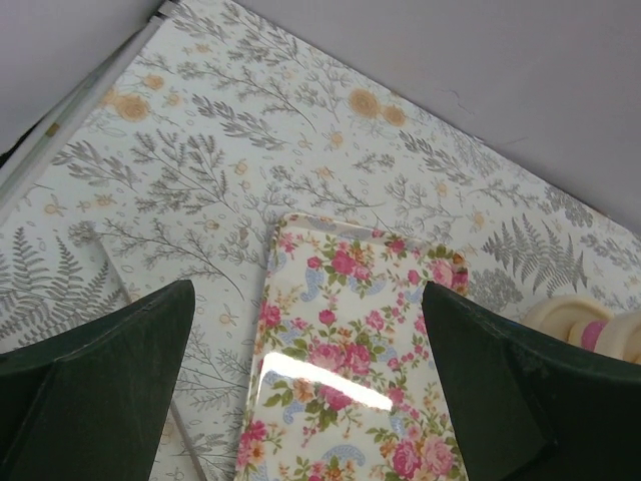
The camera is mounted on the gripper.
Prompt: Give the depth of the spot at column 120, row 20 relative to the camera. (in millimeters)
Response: 420 mm.

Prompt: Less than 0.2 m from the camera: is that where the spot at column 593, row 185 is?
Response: no

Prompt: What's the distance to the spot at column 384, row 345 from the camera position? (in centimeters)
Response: Its depth is about 38.2 cm.

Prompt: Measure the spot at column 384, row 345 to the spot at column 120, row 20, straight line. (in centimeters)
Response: Somewhere around 44.1 cm.

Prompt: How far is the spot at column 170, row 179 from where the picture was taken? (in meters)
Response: 0.374 m from the camera.

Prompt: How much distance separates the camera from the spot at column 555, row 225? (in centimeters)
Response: 50.1 cm from the camera.

